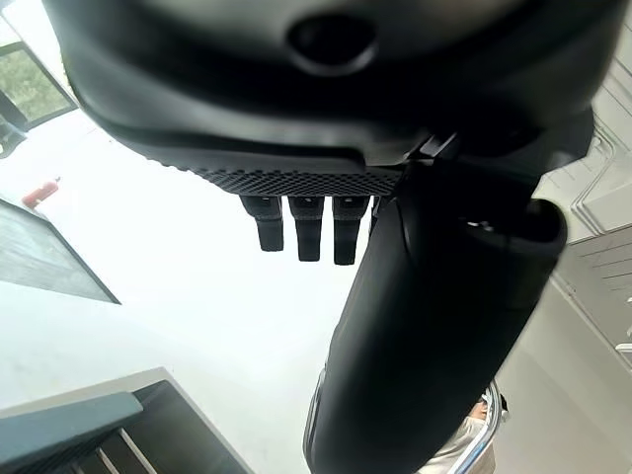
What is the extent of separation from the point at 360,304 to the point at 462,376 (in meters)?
0.028

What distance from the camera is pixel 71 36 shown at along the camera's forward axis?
4.3cm

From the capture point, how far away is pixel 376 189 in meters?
0.085

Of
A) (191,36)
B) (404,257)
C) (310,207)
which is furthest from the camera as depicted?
(310,207)

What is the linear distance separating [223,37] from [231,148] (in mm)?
20

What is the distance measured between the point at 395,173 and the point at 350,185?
0.056 feet

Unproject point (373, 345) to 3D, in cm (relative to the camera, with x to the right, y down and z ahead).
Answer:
(1.1, 2.3, 7.2)

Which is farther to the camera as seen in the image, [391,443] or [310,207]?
[310,207]

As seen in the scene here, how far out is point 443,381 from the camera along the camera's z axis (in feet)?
0.234

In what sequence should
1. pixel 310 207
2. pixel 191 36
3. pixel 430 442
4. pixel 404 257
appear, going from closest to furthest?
pixel 191 36
pixel 404 257
pixel 430 442
pixel 310 207

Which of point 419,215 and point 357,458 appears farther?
point 357,458

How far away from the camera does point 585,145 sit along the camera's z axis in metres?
0.056

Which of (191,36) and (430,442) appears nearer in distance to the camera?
(191,36)

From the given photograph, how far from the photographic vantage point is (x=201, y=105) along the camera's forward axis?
0.163 ft

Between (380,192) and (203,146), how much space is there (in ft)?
0.163

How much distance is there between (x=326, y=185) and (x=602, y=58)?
0.059 meters

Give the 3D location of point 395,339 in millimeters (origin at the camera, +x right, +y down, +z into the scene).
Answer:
(15, 20, 68)

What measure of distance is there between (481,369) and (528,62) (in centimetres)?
6.1

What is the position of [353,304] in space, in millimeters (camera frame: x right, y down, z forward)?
(6, 15, 80)

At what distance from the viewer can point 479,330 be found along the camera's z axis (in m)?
0.064

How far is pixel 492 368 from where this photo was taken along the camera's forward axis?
6.9 cm

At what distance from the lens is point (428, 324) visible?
6.5 centimetres

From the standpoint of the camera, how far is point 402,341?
68mm
